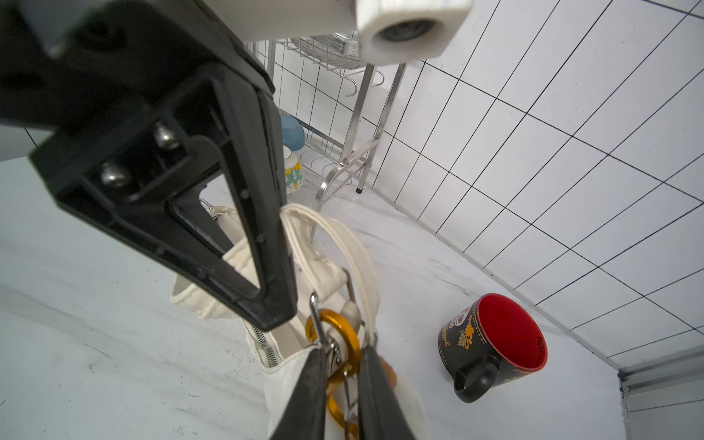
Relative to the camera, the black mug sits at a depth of 12.8 inches.
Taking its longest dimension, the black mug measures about 5.8 inches.
